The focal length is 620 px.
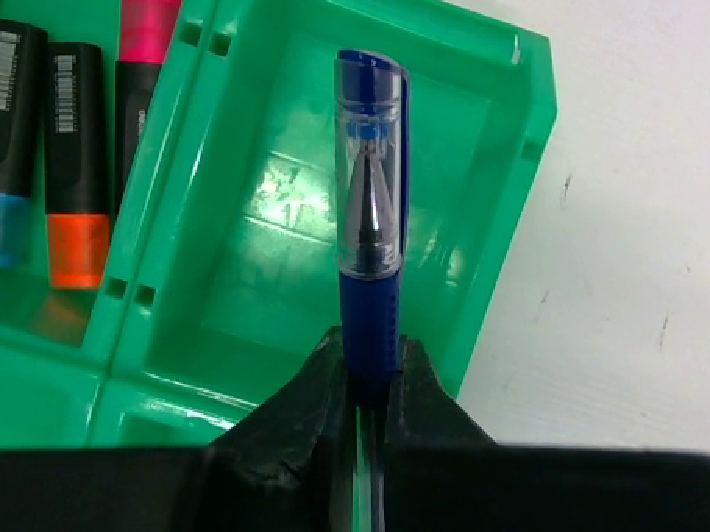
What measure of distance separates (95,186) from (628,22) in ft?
0.833

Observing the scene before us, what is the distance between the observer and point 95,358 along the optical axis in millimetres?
214

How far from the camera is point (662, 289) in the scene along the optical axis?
0.293 m

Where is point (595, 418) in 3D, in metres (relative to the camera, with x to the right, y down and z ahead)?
(0.121, 0.077, 0.299)

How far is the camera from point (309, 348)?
293 millimetres

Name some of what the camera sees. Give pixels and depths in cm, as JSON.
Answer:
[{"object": "blue pen", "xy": [367, 211], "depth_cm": 9.5}]

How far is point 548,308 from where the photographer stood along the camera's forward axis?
0.294 m

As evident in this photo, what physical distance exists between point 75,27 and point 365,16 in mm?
132

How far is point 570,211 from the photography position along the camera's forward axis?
29.0 centimetres

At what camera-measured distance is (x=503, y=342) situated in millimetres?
295

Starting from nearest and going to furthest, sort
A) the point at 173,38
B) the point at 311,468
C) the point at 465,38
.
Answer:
the point at 311,468, the point at 173,38, the point at 465,38

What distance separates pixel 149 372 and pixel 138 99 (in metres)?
0.119

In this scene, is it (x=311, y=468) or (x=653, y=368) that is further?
(x=653, y=368)

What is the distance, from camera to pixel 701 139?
0.286m

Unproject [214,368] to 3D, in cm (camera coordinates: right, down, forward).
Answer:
(-5.3, 3.9, 23.7)

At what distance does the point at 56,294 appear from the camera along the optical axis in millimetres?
275

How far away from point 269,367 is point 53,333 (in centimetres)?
8.3

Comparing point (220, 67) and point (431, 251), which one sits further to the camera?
point (431, 251)
